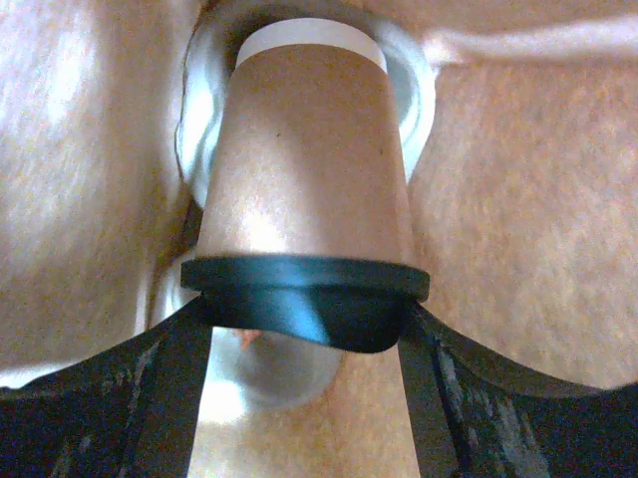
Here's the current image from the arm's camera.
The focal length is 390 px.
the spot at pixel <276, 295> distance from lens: 76 mm
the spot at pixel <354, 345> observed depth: 81 mm
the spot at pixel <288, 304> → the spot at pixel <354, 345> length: 17 mm
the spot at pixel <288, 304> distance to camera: 76 mm
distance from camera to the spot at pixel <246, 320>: 82 mm
